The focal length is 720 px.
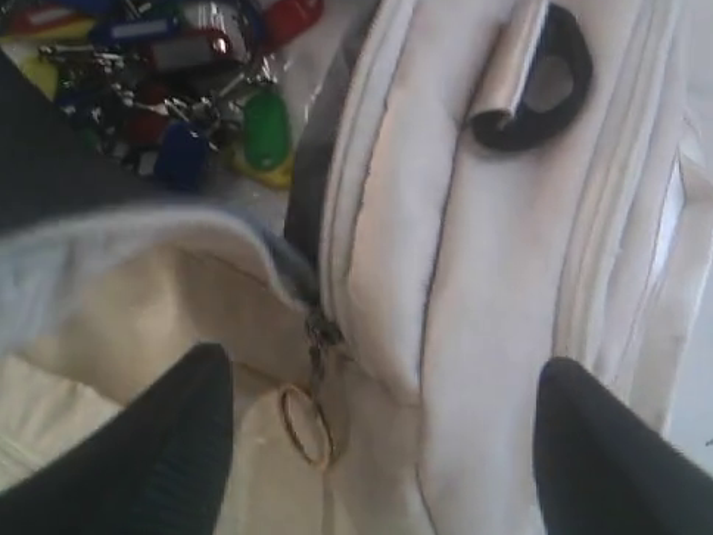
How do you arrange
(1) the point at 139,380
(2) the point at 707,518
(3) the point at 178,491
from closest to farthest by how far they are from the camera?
(2) the point at 707,518 < (3) the point at 178,491 < (1) the point at 139,380

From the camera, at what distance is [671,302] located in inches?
14.56

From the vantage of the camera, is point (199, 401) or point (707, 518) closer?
point (707, 518)

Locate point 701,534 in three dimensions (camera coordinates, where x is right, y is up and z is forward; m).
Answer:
(0.034, -0.026, 0.072)

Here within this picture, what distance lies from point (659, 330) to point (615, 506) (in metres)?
0.31

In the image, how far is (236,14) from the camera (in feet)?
1.50

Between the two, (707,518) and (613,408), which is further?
(613,408)

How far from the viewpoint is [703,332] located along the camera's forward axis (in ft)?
1.19

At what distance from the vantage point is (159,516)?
0.290ft

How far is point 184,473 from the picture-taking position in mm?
97

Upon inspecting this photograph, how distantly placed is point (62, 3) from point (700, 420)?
0.45 m

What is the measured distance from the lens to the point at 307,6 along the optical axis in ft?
1.46

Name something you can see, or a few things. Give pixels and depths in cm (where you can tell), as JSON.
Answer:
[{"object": "key tags", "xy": [162, 68], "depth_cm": 45.6}, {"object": "black D-ring", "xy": [544, 80]}]

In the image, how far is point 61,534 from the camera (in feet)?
0.23

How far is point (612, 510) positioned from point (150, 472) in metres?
0.05

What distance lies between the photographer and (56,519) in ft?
0.23

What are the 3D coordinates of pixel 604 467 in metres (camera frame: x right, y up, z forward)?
(0.030, -0.024, 0.089)
